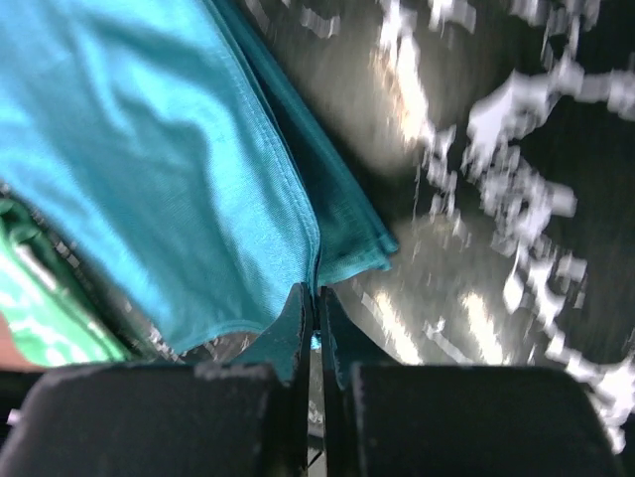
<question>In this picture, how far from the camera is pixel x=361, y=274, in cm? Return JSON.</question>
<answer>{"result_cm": 18.2}</answer>
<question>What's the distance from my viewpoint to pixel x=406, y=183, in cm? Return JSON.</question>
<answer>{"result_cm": 14.1}</answer>
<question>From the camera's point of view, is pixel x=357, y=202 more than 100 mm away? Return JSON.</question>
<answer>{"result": true}</answer>
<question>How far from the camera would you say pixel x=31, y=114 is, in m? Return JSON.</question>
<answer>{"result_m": 0.237}</answer>
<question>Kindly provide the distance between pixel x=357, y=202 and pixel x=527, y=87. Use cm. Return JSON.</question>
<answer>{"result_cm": 7.1}</answer>
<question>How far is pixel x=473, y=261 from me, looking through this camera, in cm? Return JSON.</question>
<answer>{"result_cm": 14.7}</answer>
